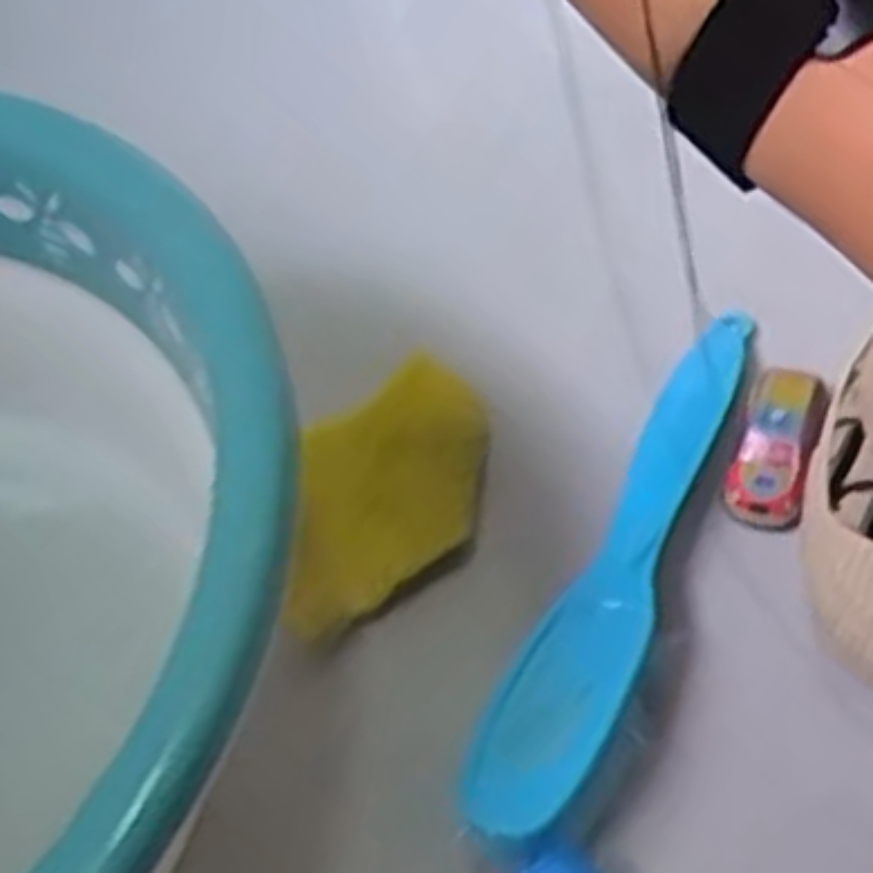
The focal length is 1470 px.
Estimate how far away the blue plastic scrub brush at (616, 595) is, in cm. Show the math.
Edges: (749, 318), (493, 859)
Real size across the line of sight ≈ 20.4 cm
Size in pixels = √((749 - 493)² + (859 - 318)²) = 599 px
Depth = focal length · real size / size in pixels = 1470 · 20.4 / 599 = 50.1 cm
